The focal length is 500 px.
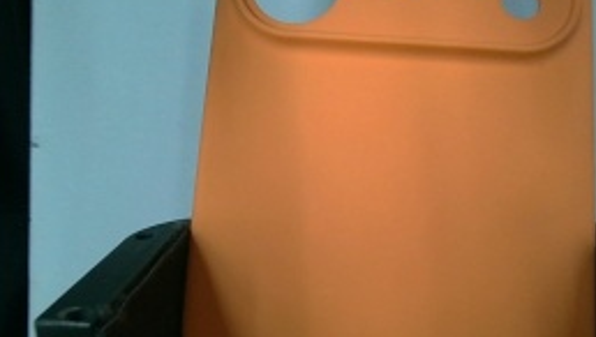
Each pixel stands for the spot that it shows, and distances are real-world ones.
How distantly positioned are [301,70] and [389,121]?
0.017m

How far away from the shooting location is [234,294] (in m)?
0.081

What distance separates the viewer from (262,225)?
83 millimetres

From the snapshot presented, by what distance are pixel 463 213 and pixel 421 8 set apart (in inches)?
1.41

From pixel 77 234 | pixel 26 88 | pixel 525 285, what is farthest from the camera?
pixel 26 88

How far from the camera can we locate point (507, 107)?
0.270 feet

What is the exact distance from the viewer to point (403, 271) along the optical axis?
79mm

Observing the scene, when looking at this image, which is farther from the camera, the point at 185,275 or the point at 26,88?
the point at 26,88

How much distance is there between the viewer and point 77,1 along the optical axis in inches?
7.46

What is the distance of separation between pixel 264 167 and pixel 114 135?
10.6 cm

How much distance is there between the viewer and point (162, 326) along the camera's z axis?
0.075 m

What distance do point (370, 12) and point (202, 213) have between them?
1.75 inches

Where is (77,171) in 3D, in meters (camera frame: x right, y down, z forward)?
(-0.073, 0.002, 0.172)

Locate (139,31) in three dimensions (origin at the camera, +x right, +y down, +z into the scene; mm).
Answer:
(-54, -47, 183)

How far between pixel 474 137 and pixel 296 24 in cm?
3.6

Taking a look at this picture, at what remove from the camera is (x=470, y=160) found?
0.081 m

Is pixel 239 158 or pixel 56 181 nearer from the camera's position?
pixel 239 158

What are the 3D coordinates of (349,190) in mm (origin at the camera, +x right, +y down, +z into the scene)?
(9, 4, 82)

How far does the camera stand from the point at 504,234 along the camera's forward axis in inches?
3.10

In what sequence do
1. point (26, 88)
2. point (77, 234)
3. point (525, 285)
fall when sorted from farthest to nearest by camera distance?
point (26, 88) → point (77, 234) → point (525, 285)

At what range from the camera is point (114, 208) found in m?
0.168

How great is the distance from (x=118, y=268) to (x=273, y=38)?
45 millimetres

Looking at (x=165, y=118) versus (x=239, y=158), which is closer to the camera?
(x=239, y=158)
